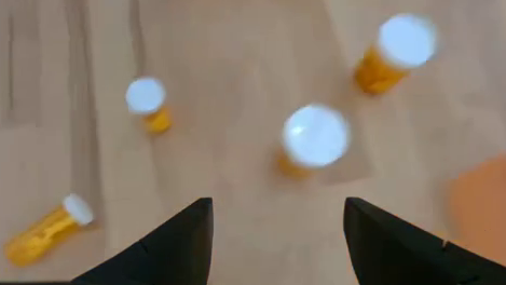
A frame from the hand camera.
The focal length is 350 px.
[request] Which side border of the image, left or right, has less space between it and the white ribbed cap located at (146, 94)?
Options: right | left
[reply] left
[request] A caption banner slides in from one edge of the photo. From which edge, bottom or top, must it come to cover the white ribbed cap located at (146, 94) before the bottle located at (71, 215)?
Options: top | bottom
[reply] top
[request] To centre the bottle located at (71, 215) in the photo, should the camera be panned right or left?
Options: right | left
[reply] left
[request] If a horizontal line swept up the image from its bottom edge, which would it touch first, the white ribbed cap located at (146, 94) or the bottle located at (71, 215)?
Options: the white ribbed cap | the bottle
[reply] the bottle
